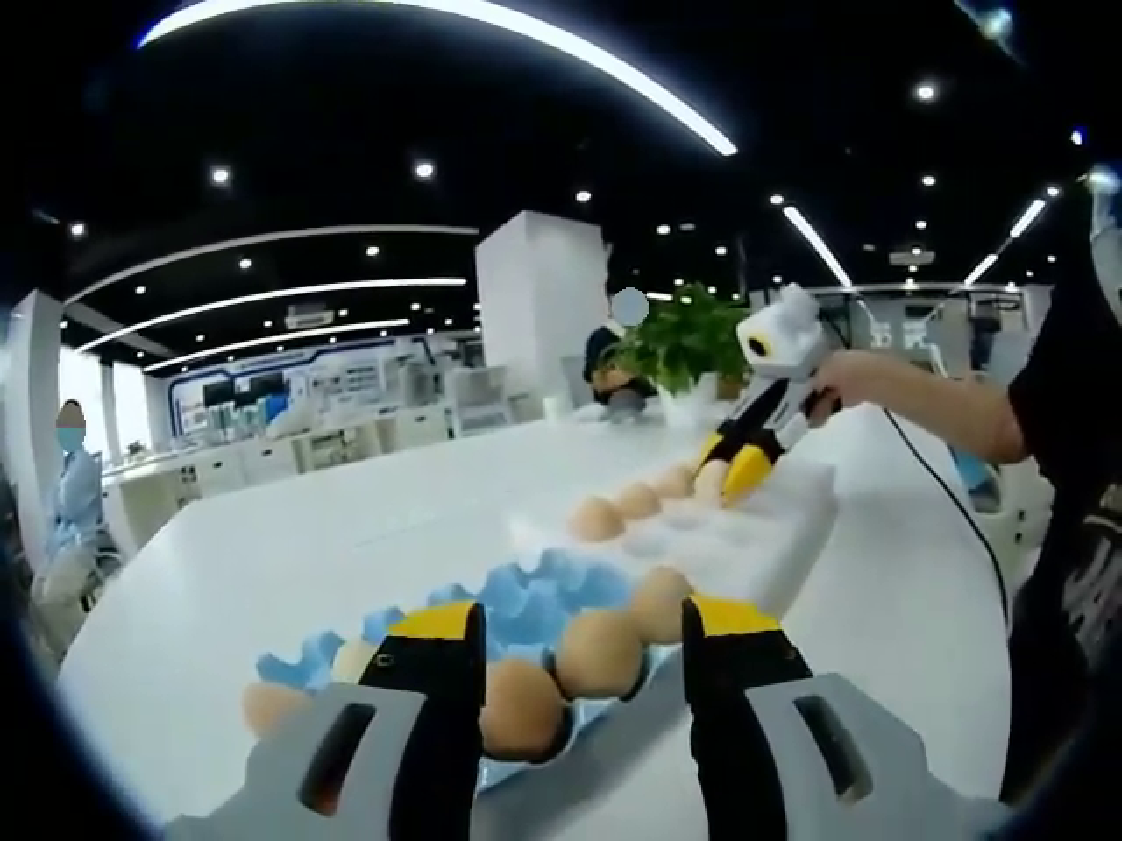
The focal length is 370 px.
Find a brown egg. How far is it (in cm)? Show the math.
Position in the image: (593, 524)
Opposite edges: (581, 538), (613, 506)
Apparent span = sqrt((613 - 581)^2 + (538 - 506)^2) = 45 px
Real span: about 3.8 cm
Distance from the camera = focal length * real span / apparent span = 370 * 3.8 / 45 = 31.2 cm
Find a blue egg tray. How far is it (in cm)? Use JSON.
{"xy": [532, 605], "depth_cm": 20.6}
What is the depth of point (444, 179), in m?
2.726
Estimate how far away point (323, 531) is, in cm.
41.4
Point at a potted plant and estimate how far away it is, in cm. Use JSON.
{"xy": [684, 349], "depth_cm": 75.9}
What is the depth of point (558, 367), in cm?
353.8
